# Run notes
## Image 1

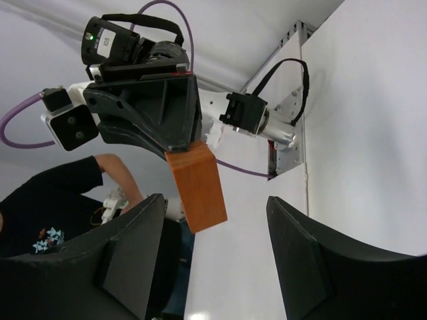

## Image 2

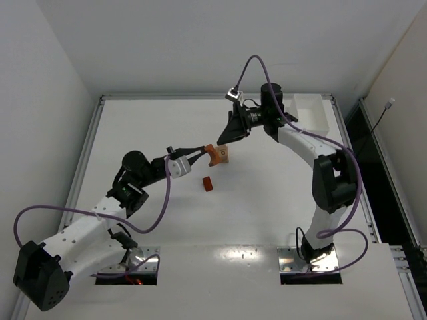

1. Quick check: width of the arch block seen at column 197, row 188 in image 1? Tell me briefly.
Approximately 2.9 cm.
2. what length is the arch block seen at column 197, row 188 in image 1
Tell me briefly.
Estimated 5.9 cm.
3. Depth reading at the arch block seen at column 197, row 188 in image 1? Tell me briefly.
About 17.8 cm.
